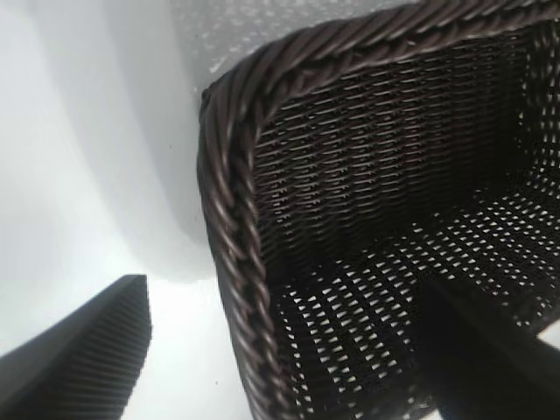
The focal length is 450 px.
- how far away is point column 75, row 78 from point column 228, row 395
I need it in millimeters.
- 236mm
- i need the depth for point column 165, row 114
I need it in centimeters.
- 23.1cm
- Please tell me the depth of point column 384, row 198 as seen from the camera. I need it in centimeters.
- 30.2cm
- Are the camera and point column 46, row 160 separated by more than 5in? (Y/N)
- Y
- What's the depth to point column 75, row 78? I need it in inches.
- 8.3in
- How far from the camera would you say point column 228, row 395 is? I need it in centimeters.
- 32.7cm
